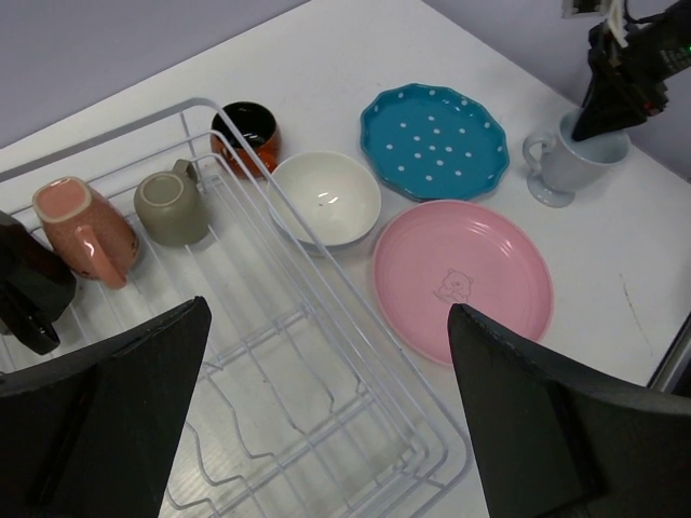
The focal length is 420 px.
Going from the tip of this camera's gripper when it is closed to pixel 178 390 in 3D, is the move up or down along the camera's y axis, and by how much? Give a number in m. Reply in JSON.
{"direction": "down", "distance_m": 0.020}

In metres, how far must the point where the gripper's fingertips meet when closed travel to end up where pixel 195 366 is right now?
0.047

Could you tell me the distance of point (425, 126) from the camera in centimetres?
56.7

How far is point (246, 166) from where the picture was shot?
18.71 inches

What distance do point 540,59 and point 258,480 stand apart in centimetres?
72.4

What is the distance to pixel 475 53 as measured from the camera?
0.663m

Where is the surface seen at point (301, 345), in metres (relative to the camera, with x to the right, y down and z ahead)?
(-0.043, 0.085, 0.427)

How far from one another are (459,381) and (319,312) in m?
0.315

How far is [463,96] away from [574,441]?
58.6cm

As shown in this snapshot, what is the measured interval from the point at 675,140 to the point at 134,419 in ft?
2.545

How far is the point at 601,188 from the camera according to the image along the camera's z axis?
56.6cm

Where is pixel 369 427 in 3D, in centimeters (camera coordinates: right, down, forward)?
(2.4, 15.7, 39.8)

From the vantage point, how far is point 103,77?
1.683 feet

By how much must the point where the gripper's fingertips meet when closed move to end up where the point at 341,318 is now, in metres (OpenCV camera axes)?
(0.003, 0.042, 0.295)

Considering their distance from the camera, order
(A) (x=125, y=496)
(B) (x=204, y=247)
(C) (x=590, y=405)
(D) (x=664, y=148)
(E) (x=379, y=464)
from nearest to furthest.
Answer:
(C) (x=590, y=405), (A) (x=125, y=496), (E) (x=379, y=464), (B) (x=204, y=247), (D) (x=664, y=148)

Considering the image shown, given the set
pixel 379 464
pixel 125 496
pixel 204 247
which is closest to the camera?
pixel 125 496

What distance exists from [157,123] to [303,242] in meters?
0.276

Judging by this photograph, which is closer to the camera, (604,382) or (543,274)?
(604,382)

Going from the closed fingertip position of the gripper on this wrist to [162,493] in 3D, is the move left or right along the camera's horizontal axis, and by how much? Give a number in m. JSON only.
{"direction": "left", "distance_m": 0.044}

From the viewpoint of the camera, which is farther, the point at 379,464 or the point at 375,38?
the point at 375,38

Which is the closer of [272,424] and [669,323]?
[272,424]

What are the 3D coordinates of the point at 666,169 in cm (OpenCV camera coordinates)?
(46.0, -13.1, 59.6)

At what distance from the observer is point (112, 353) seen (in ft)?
0.309

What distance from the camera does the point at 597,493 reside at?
0.066 m

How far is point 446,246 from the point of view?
488mm

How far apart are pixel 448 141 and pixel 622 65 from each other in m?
0.204

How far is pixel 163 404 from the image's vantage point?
4.49 inches
